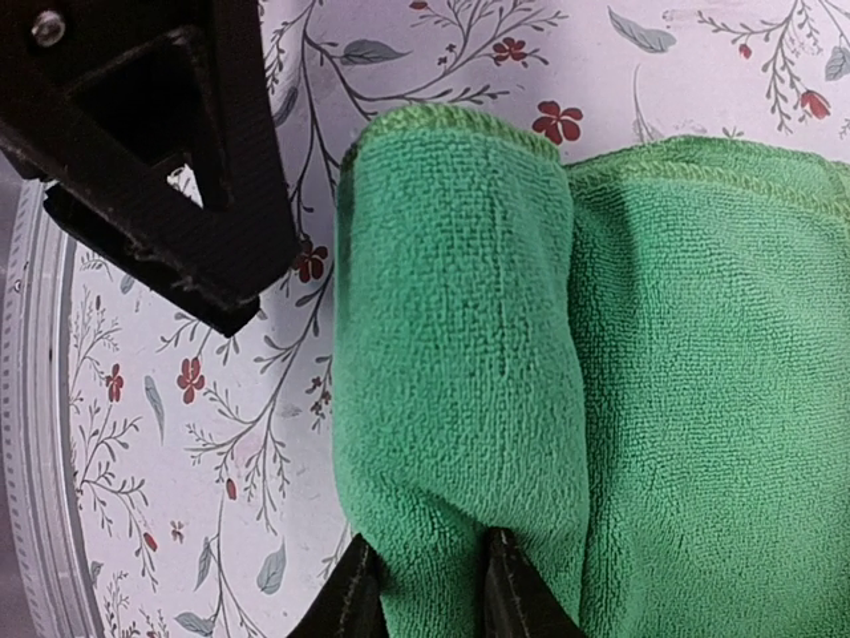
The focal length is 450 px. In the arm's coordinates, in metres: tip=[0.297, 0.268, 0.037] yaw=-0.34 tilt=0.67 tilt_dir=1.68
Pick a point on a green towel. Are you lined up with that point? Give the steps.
Green towel: pixel (591, 355)
Going straight down, the gripper lands at: (432, 547)
Offset right in the picture ≈ 0.036 m
Offset up in the picture ≈ 0.043 m
Picture right, in the arm's axes = (cos(yaw), sin(yaw)) = (cos(-0.34), sin(-0.34)) = (0.943, -0.333)
Picture up, in the arm's axes = (-sin(yaw), cos(yaw)) = (0.333, 0.943)
Move = offset right × picture right + offset up × picture up = 0.036 × (0.943, -0.333) + 0.043 × (0.333, 0.943) = (0.048, 0.029) m
New position = tip + move = (0.297, 0.268) + (0.048, 0.029) = (0.345, 0.297) m
Distance to move = √(0.048² + 0.029²) = 0.056 m
Lined up (within 0.02 m)? 0.056 ≥ 0.02, so no
